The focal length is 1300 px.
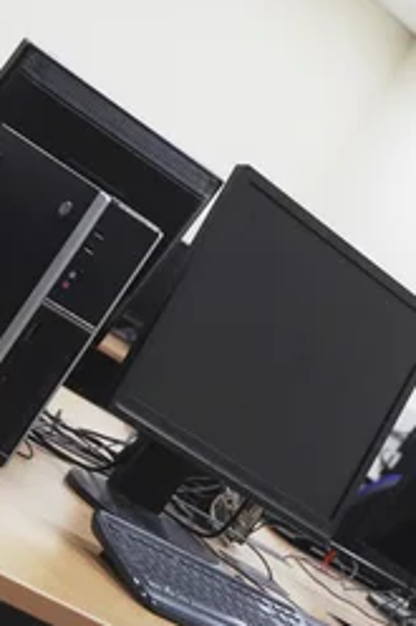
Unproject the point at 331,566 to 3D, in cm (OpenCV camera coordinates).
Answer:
(28, 57, 290)

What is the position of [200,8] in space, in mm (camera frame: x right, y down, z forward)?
(-38, -1641, 7089)

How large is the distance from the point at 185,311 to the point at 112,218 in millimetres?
270

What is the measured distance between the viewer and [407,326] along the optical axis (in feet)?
6.82

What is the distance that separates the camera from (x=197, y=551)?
74.8 inches

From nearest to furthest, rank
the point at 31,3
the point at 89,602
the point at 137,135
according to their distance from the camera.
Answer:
the point at 89,602, the point at 137,135, the point at 31,3

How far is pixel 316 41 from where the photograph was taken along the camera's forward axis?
24.7 ft

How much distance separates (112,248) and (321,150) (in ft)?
20.6

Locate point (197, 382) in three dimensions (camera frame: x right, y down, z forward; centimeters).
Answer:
(-1, 10, 183)

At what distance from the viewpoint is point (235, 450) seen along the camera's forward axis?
1.90 metres

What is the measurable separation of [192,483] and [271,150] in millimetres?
5373

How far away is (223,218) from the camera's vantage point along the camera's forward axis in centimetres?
181

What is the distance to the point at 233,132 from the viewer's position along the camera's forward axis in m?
7.33

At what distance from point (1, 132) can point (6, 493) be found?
489mm

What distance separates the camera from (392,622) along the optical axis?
2.58 metres

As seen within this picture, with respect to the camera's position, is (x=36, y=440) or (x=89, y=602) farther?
(x=36, y=440)

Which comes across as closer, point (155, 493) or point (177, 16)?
point (155, 493)

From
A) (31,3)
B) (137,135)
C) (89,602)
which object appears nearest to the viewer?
(89,602)

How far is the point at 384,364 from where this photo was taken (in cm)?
205

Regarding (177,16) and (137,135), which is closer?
(137,135)

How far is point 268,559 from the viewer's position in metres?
2.43

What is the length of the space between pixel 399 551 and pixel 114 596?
4.09ft

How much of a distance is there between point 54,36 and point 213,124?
1.05 m
